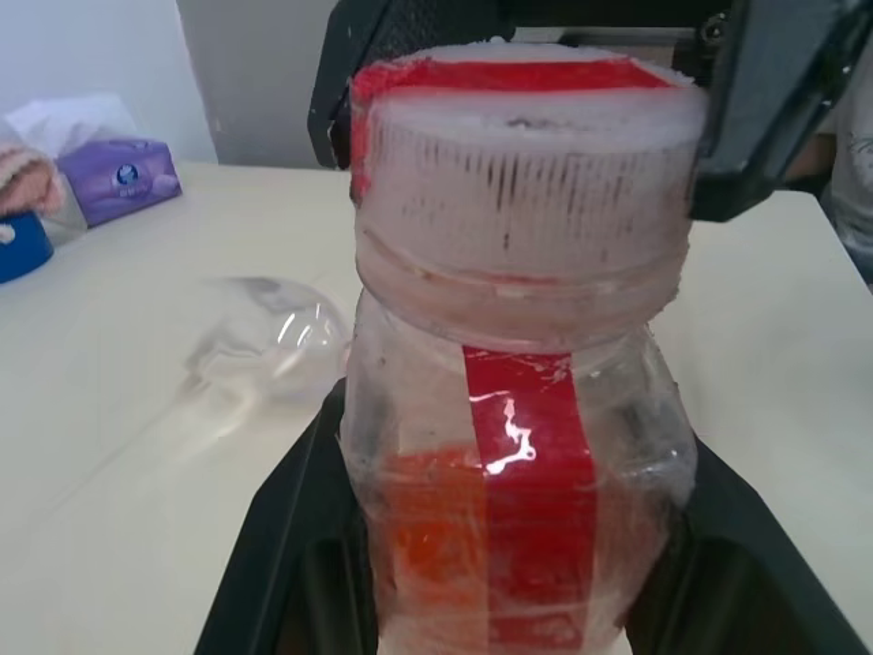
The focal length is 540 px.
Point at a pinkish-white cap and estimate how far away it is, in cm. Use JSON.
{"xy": [523, 171], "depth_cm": 5.5}
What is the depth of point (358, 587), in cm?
6.3
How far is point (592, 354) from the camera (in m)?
0.060
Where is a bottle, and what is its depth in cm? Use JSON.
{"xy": [523, 538], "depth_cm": 5.7}
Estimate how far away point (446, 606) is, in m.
0.063
